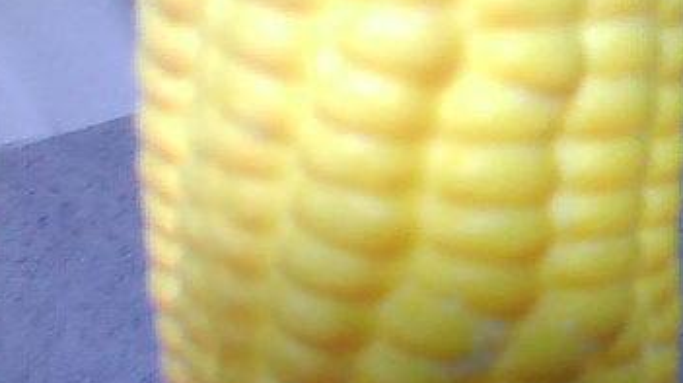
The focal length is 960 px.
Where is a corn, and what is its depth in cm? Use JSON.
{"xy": [417, 59], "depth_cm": 6.7}
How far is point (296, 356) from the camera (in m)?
0.075
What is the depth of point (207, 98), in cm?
7.2
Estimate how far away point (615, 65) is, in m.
0.071
